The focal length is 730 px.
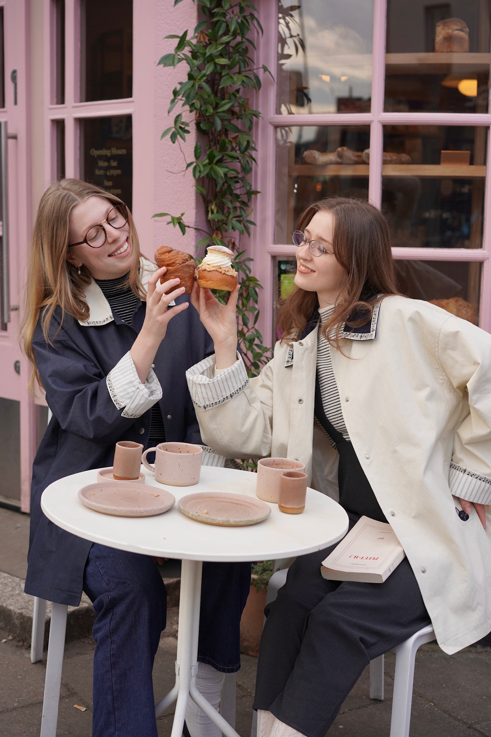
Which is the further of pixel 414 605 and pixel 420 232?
pixel 420 232

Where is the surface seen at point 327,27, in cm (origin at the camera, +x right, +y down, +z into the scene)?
(35, -147, 316)

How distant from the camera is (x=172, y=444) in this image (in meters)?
2.06

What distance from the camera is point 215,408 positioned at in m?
2.23

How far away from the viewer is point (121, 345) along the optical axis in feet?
8.03

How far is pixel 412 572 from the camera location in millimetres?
1986

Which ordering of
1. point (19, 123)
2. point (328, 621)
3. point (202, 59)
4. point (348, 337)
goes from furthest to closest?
point (19, 123) → point (202, 59) → point (348, 337) → point (328, 621)

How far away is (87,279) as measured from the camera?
2.50 metres

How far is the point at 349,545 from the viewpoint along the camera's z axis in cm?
206

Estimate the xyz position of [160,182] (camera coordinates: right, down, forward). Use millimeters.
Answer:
(-395, -867, 3414)

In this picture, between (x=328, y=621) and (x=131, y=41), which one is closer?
(x=328, y=621)

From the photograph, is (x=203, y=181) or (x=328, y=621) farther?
(x=203, y=181)

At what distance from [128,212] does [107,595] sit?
50.3 inches

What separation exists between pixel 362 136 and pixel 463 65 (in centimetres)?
49

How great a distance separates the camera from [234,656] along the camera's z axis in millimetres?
2178

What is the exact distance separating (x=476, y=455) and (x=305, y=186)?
1.67m

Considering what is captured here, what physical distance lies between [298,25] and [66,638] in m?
2.80

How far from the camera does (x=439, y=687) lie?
2779 millimetres

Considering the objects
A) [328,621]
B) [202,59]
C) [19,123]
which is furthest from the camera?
[19,123]

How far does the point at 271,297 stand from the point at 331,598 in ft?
5.74

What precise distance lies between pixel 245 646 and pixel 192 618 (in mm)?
1187

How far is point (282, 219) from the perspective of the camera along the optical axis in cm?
337

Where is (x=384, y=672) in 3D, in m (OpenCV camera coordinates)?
(0.56, 1.22, 2.93)
